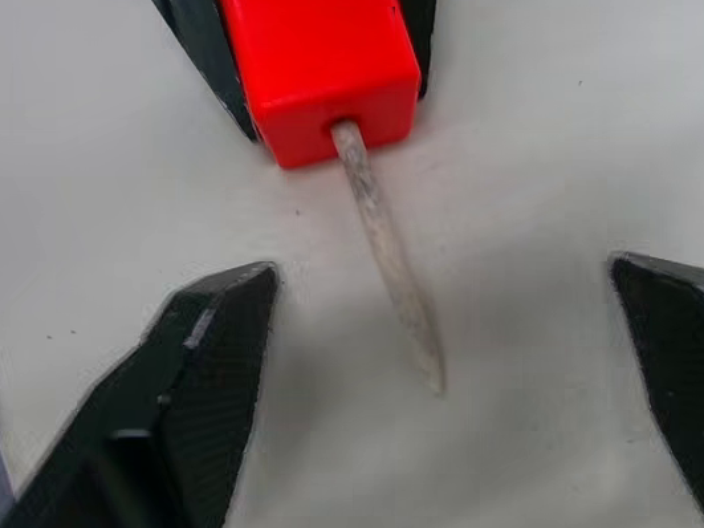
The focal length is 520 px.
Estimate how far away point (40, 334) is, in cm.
10.4
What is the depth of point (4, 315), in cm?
10.4
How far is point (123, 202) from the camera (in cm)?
10.9
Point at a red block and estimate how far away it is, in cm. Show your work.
Pixel: (320, 40)
Edge pixels: (239, 68), (403, 24)
Apparent size = sqrt((403 - 239)^2 + (68 - 24)^2) = 170 px
True size ≈ 3.0 cm
Depth = focal length * true size / apparent size = 520 * 3.0 / 170 = 9.2 cm
